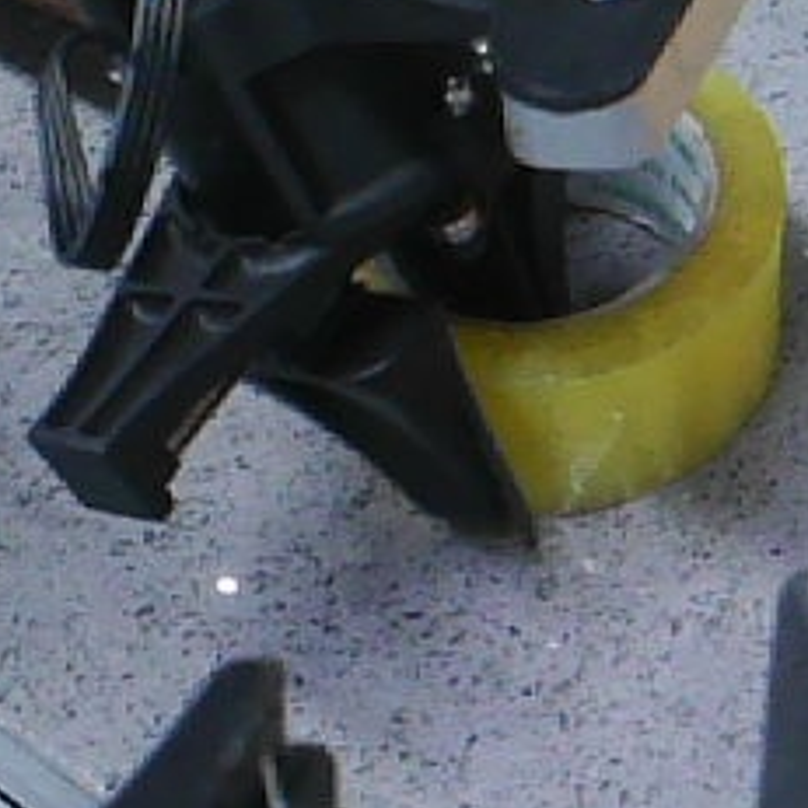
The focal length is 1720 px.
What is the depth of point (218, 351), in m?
0.286
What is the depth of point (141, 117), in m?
0.264
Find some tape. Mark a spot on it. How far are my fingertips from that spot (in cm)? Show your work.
Where the fingertips would meet: pixel (547, 774), depth ≈ 11.7 cm
Tape: pixel (620, 397), depth ≈ 35.0 cm
Forward = object depth − fingertip depth = 35.0 − 11.7 = 23.3 cm
Right of the fingertips ≈ 2.1 cm
Down from the fingertips ≈ -1.3 cm
Straight-line distance = √(forward² + right² + down²) = √(23.3² + 2.1² + (-1.3)²) = 23.4 cm
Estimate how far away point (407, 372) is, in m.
0.320
